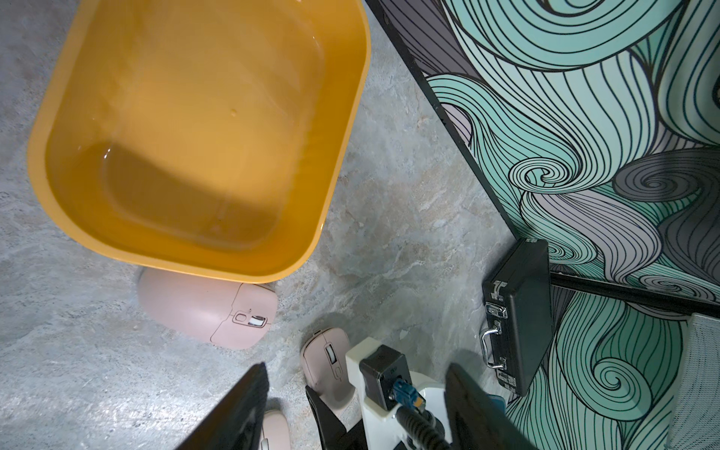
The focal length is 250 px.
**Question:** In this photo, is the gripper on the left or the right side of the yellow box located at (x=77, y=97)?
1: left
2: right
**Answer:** 2

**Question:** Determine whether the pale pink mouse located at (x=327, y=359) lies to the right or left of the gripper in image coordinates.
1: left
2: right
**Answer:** 1

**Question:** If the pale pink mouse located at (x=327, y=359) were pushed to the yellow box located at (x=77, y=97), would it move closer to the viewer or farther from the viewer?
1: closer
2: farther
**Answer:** 1

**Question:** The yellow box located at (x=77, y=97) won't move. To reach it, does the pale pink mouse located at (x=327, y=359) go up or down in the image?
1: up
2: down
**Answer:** 1

